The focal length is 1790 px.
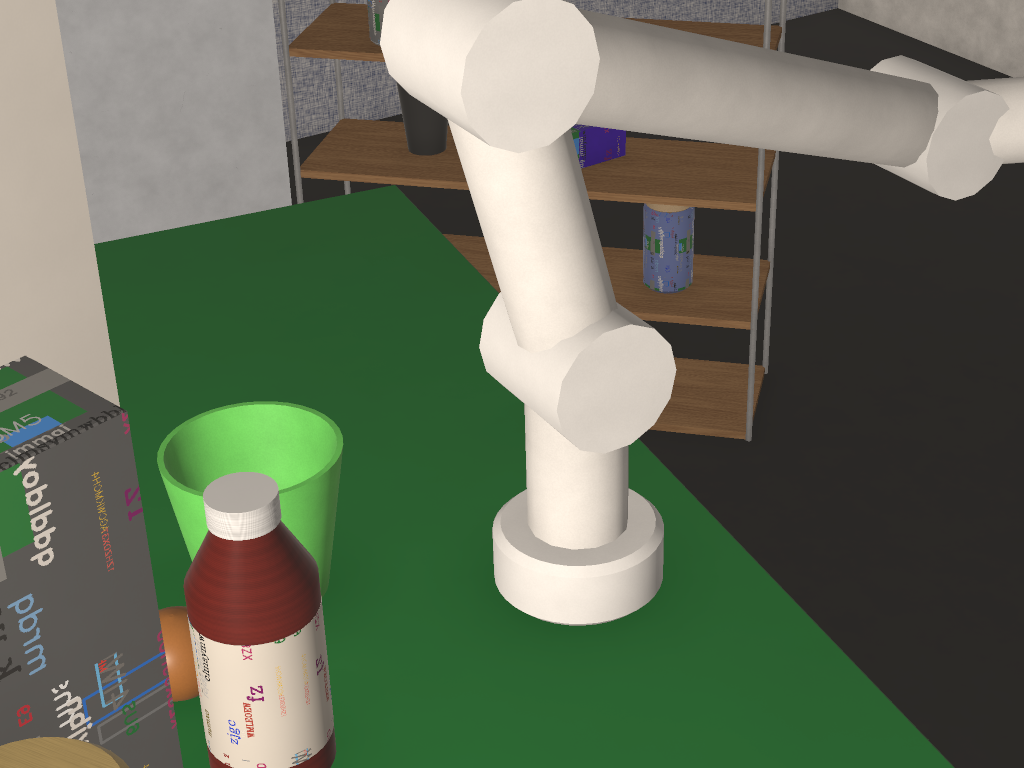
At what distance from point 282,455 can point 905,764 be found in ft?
1.10

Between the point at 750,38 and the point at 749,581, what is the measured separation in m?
1.71

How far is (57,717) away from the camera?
675 millimetres

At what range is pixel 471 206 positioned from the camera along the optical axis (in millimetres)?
3377

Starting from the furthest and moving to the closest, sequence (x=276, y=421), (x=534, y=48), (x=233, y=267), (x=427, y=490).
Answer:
(x=233, y=267) → (x=427, y=490) → (x=276, y=421) → (x=534, y=48)

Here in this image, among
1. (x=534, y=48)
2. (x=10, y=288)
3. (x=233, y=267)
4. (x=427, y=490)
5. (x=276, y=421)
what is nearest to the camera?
(x=534, y=48)

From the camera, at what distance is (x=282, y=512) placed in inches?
32.43

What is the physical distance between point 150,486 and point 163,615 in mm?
182

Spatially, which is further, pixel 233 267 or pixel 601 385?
pixel 233 267

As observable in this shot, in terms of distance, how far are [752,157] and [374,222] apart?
4.629ft

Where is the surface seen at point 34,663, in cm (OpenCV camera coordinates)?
(-17.6, 10.3, 65.8)

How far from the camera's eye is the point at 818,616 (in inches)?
89.12

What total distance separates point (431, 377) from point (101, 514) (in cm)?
42.5

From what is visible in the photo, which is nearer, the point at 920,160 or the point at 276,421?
the point at 276,421

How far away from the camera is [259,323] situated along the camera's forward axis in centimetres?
113.4

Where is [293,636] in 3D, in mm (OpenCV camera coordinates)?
(-89, 102, 725)

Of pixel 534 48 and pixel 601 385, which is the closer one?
pixel 534 48

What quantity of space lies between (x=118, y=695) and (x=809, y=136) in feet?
1.43

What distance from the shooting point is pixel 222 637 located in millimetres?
719

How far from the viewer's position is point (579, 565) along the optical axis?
84.0 cm

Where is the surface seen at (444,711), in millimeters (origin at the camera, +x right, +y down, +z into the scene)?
(-30, 147, 805)

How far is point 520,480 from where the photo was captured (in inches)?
38.11

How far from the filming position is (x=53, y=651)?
66.3 cm
